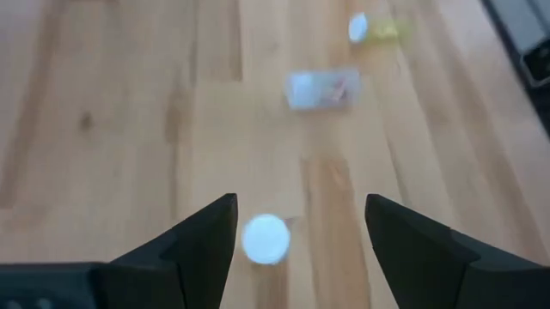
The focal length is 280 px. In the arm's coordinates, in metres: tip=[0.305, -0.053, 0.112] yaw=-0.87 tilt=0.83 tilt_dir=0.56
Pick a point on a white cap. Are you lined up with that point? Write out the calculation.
White cap: pixel (266, 234)
Going straight down, the gripper lands at: (282, 232)
Error right in the picture: about -0.008 m
Error up in the picture: about -0.001 m
Picture right, in the arm's axes = (cos(yaw), sin(yaw)) = (cos(-0.87), sin(-0.87)) = (0.645, -0.764)
Picture up, in the arm's axes = (-sin(yaw), cos(yaw)) = (0.764, 0.645)
Move = error right * picture right + error up * picture up = -0.008 * (0.645, -0.764) + (-0.001) * (0.764, 0.645) = (-0.006, 0.005) m
New position = tip + move = (0.305, -0.053) + (-0.006, 0.005) = (0.299, -0.048) m
Distance to move = sqrt((-0.006)^2 + 0.005^2) = 0.008 m
Lined up (within 0.02 m)? 0.008 < 0.02, so yes
